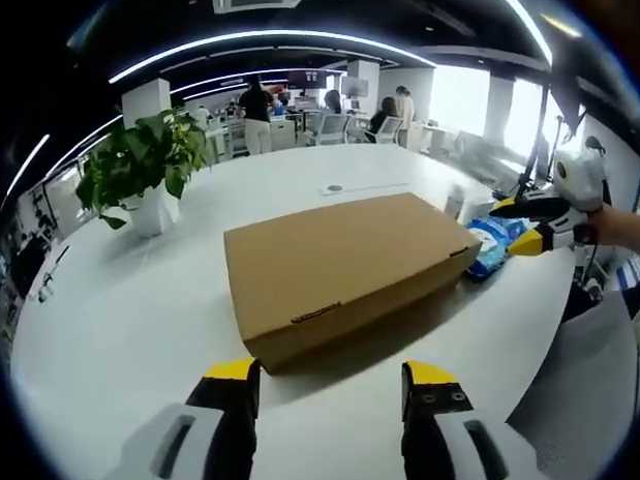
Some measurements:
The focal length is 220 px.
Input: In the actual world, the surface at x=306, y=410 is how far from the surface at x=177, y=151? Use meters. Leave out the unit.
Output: 0.537
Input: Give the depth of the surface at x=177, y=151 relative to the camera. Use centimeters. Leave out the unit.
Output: 39.2
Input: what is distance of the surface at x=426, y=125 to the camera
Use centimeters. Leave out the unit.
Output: 350.5
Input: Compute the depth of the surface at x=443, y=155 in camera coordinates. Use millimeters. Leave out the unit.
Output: 3589
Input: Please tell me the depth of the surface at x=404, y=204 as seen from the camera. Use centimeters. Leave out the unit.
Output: 30.7
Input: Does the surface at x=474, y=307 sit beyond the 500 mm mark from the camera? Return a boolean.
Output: false
